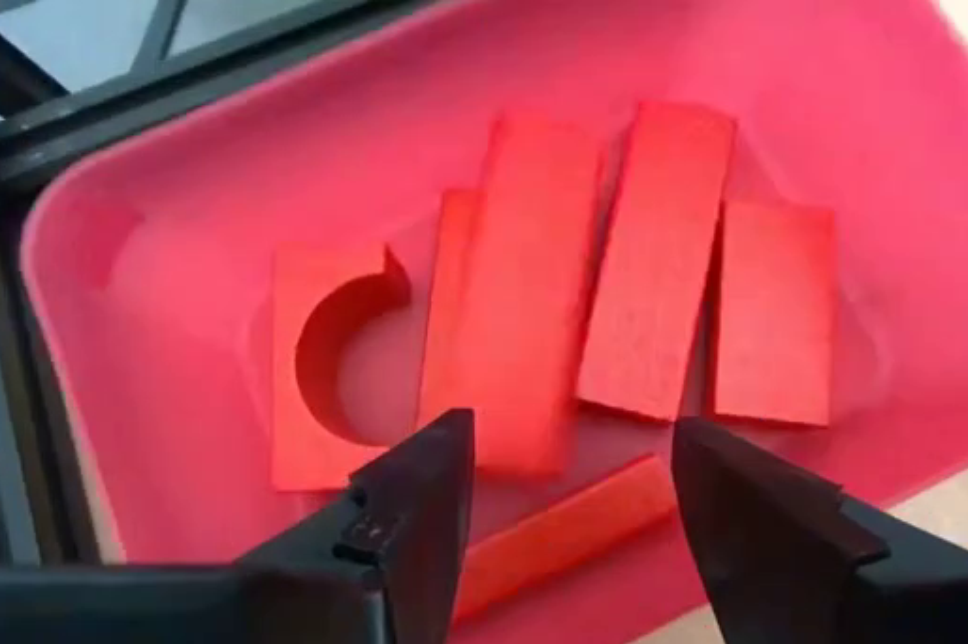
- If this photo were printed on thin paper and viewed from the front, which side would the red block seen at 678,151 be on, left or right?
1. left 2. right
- 2
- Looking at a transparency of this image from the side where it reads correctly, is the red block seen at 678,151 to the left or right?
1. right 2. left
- 1
